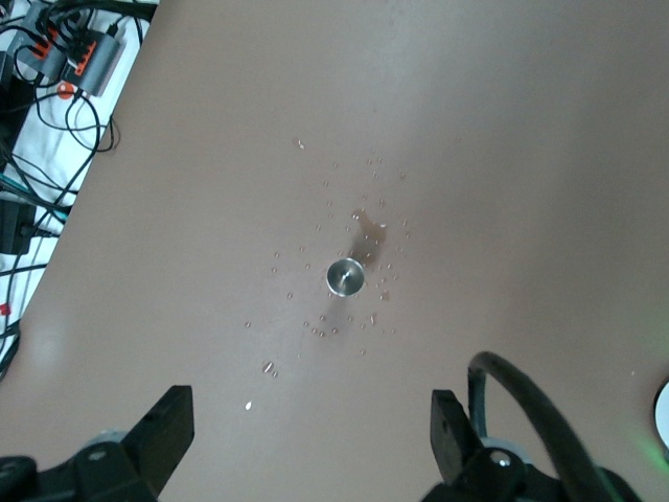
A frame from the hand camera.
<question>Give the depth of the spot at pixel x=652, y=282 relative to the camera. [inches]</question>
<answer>24.2 in</answer>
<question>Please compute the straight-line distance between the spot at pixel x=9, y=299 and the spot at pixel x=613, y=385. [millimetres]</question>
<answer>959 mm</answer>
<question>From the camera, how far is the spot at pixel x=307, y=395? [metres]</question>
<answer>0.628 m</answer>
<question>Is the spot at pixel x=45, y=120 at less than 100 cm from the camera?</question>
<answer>Yes</answer>
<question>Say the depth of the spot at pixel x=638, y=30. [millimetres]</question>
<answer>617 mm</answer>
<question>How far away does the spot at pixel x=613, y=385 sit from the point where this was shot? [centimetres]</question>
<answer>61.7 cm</answer>
